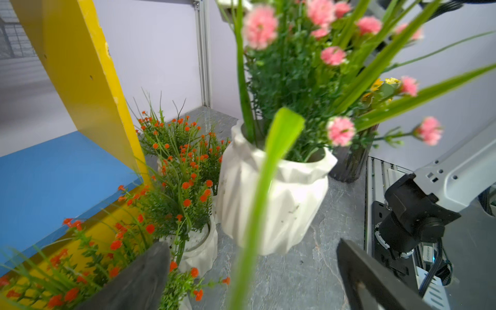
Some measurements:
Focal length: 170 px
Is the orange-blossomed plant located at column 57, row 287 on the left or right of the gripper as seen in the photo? Left.
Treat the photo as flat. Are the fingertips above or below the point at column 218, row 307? Above.
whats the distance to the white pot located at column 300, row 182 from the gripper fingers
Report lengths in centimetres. 5.1 centimeters.
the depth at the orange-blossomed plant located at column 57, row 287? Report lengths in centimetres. 14.2 centimeters.
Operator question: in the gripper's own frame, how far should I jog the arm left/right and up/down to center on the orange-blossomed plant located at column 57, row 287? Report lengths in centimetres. Left by 15.8 centimeters, down by 6.9 centimeters.
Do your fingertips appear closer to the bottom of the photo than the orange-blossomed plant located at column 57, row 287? No.
